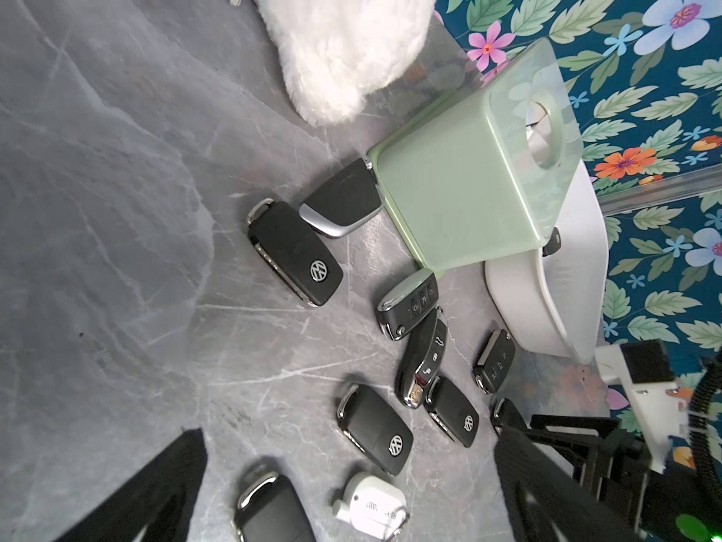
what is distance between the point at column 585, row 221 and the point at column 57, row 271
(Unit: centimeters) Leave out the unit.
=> 55.8
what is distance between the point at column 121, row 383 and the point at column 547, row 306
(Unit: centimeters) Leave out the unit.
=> 32.9
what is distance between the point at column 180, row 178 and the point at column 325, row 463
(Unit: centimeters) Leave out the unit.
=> 18.0
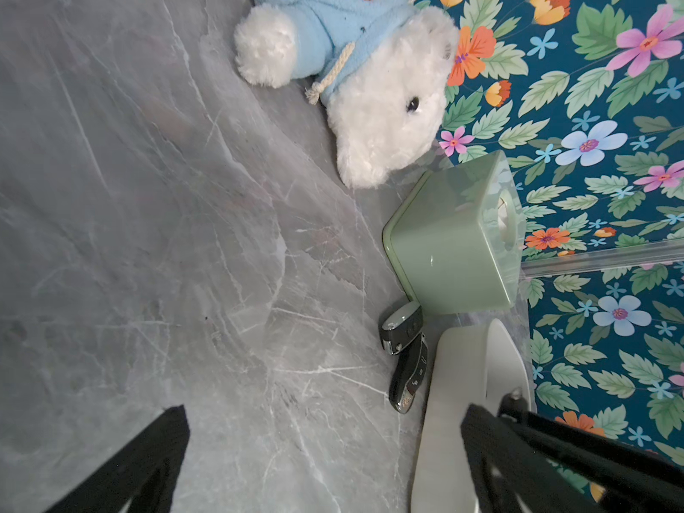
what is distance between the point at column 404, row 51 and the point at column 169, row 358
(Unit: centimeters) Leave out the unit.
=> 24.9
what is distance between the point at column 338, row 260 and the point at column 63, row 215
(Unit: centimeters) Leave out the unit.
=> 18.3
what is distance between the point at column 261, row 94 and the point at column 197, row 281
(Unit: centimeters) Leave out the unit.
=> 14.8
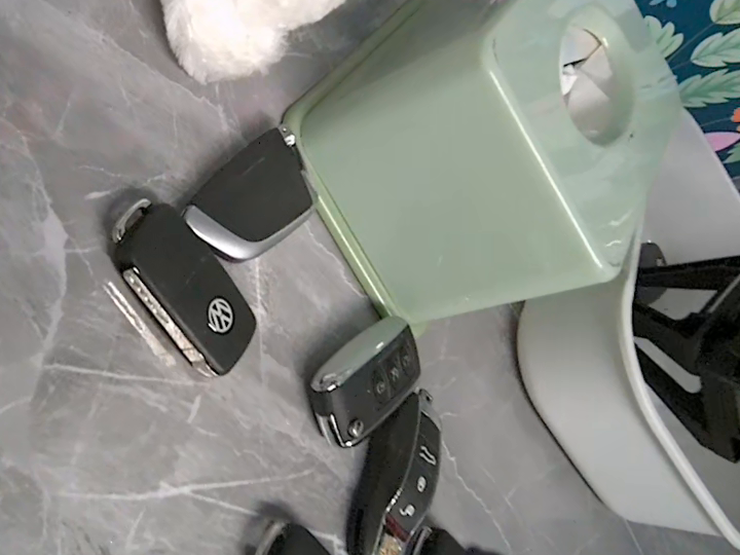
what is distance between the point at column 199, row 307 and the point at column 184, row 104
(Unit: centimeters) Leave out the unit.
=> 8.9
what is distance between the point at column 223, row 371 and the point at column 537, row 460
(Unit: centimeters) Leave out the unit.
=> 23.7
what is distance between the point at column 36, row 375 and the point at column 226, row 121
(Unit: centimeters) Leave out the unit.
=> 14.2
